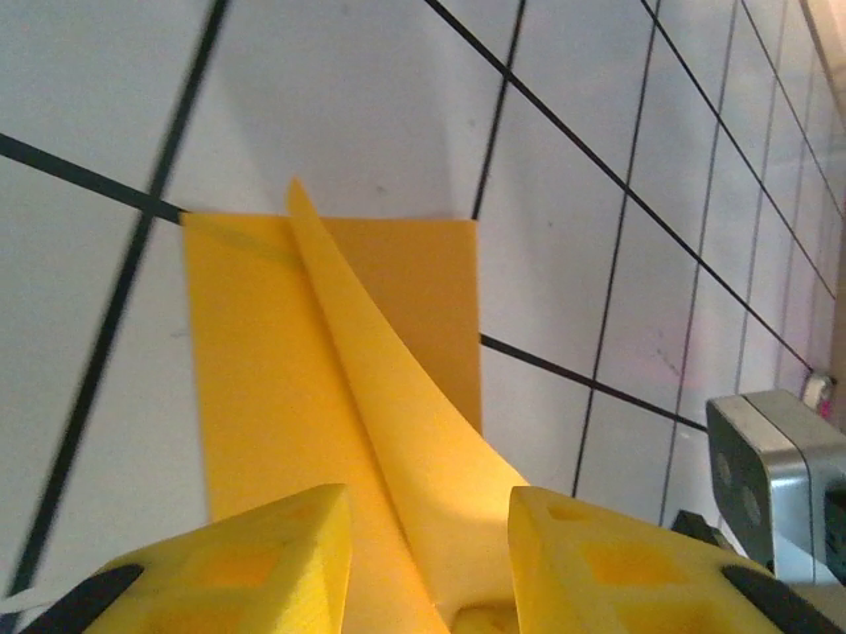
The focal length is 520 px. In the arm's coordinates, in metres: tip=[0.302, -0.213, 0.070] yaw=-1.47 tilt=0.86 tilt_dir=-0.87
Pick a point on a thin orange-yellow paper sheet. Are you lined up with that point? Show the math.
Thin orange-yellow paper sheet: pixel (319, 396)
Spot straight below the gripper: (269, 448)
Gap right in the image ≈ 0.014 m
Gap up in the image ≈ 0.013 m
Image right, in the arm's axes = (cos(yaw), sin(yaw)) = (cos(-1.47), sin(-1.47)) = (0.101, -0.995)
Image up, in the arm's axes = (-sin(yaw), cos(yaw)) = (0.995, 0.101)
Move = gap right · image right + gap up · image up = 0.014 · (0.101, -0.995) + 0.013 · (0.995, 0.101) = (0.014, -0.013) m
Target = tip + move = (0.302, -0.213) + (0.014, -0.013) = (0.316, -0.226) m
Distance to move = √(0.014² + (-0.013)²) = 0.019 m
Lined up (within 0.02 m)? 0.019 < 0.02, so yes
